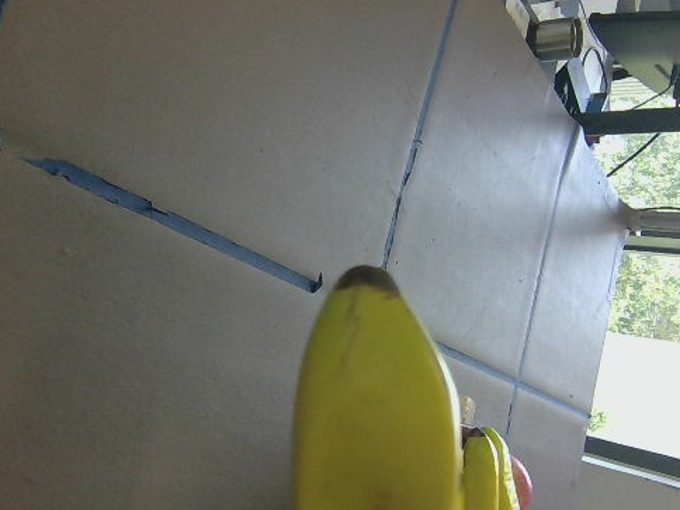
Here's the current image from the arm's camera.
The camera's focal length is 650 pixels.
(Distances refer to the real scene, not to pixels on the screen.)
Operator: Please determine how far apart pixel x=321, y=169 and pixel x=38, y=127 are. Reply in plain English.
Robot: A straight line from pixel x=321, y=169 to pixel x=38, y=127 would be 240 mm long.
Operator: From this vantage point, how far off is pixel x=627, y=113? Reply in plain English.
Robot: The estimated depth of pixel x=627, y=113 from the camera is 1134 mm.
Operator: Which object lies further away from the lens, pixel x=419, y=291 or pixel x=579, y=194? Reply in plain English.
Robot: Between pixel x=419, y=291 and pixel x=579, y=194, the greater distance from the camera belongs to pixel x=579, y=194.
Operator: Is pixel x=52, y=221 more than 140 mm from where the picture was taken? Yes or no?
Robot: yes
